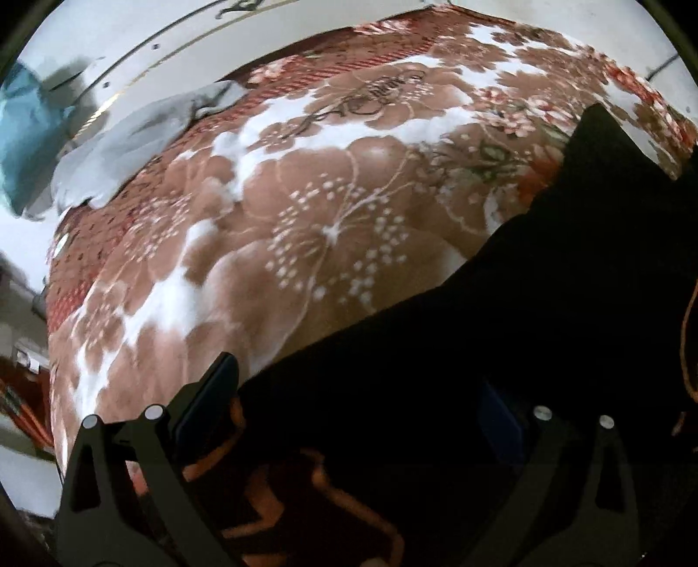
the spot at 230,217 depth value: 19.9 centimeters
est. distance the spot at 415,171 to the spot at 230,217: 15.1 centimeters
the spot at 144,183 camera distance: 27.5 centimeters
the spot at 376,198 or the spot at 179,189 farther away: the spot at 179,189
further back: the spot at 415,171 or the spot at 472,233: the spot at 415,171
line length the spot at 179,189 to the spot at 336,176: 18.4 centimeters
depth reading for the spot at 336,176: 20.0 centimeters
true distance the spot at 376,198 to the spot at 144,183: 32.8 centimeters
